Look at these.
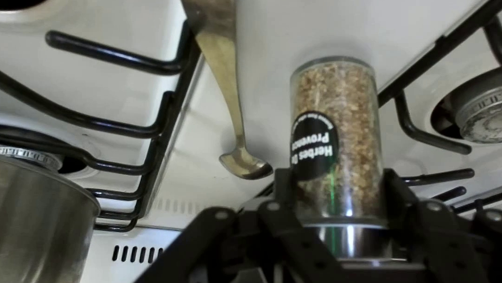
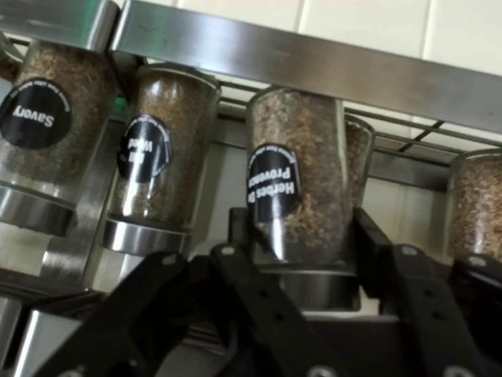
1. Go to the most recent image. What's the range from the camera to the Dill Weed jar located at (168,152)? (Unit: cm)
around 17.4 centimetres
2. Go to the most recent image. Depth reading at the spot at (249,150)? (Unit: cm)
around 16.4 centimetres
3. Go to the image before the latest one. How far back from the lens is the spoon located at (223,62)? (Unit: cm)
around 16.8 centimetres
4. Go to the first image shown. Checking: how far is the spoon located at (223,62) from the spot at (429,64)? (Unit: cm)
around 10.9 centimetres
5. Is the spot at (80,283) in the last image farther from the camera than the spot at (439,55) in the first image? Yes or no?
yes
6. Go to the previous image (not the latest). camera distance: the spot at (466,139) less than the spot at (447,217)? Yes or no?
no
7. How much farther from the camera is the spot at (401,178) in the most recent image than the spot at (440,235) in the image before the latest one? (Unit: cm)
14.9 centimetres
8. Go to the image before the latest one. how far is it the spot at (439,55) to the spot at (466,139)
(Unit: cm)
around 12.4 centimetres
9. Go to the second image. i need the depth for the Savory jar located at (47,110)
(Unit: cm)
around 15.6 centimetres
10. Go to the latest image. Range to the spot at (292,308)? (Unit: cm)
around 9.2 centimetres
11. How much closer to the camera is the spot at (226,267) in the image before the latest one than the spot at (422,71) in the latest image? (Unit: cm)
4.7 centimetres
